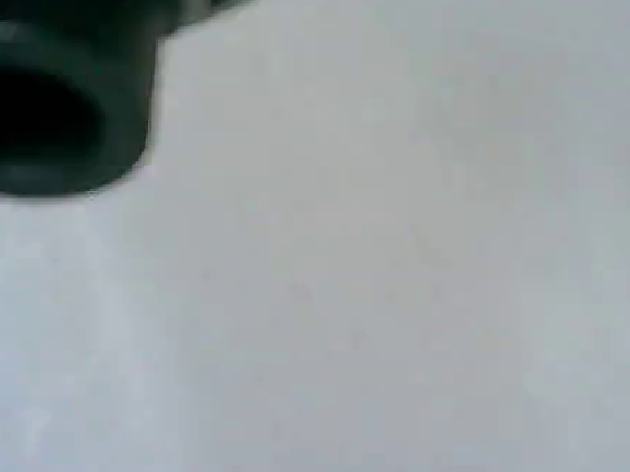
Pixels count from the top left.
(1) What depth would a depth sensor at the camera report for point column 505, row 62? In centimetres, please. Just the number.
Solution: 19.8
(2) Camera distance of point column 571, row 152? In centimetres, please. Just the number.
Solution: 19.7
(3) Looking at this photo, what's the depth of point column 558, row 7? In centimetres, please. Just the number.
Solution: 19.2
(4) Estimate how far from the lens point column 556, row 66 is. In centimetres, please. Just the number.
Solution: 19.5
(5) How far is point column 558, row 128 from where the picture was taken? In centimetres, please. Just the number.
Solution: 19.7
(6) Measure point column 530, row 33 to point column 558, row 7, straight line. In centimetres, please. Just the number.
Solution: 1.0
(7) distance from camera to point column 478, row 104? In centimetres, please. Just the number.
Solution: 20.1
